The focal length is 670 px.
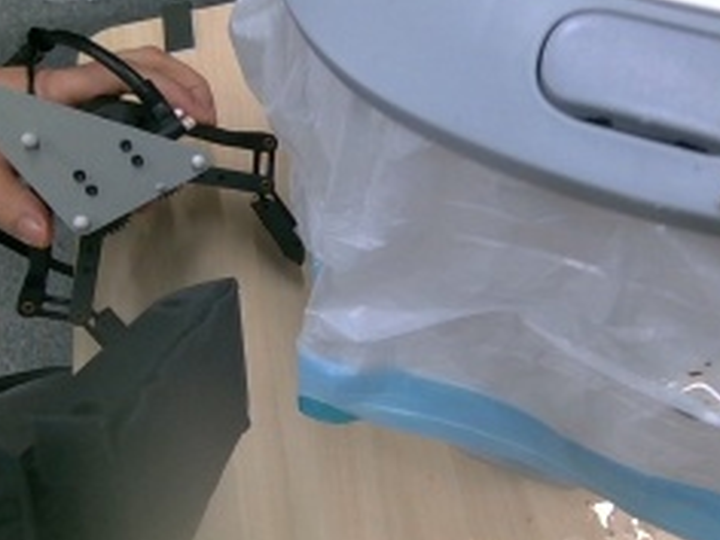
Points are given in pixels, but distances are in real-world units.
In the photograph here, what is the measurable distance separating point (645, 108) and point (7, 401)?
48.1 cm

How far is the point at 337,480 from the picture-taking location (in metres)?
0.33

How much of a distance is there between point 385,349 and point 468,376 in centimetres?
2.2

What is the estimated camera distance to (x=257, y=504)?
332 mm

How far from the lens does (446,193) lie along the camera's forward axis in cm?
13.3

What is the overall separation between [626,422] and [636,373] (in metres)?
0.01

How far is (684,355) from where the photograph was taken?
0.407 feet

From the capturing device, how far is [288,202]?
405mm

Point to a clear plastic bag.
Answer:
[517,288]

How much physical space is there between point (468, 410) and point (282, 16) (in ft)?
0.35

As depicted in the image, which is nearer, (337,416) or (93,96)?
(337,416)

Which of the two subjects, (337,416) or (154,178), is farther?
(154,178)

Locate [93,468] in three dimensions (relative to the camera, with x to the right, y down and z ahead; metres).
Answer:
(-0.025, 0.019, 0.067)

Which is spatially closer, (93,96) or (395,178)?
(395,178)

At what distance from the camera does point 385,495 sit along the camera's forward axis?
324mm

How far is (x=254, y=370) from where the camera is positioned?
1.190 ft

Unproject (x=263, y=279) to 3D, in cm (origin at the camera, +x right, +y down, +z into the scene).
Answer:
(-5.3, 0.5, 38.6)

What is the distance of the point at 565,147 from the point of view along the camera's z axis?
10.7cm
